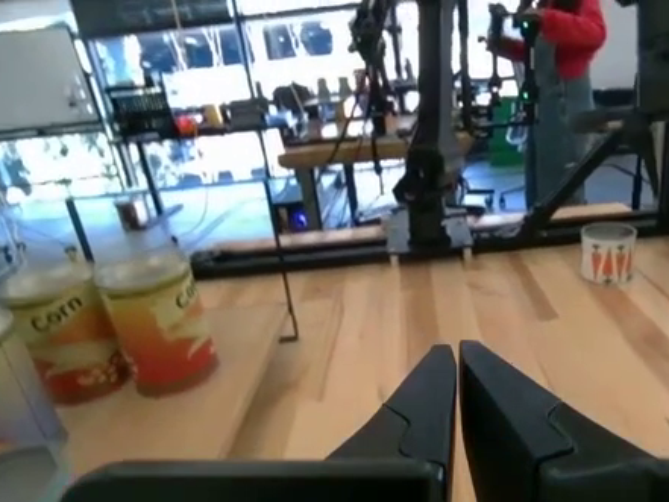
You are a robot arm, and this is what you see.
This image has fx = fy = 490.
Let me know the length of the can seen at 147,285. I need it in millimeters. Reply in plain English.
Looks like 106 mm.

Estimate how far from the lens the can seen at 147,285 is. I need it in millimeters. Reply in plain English.
343 mm or so.

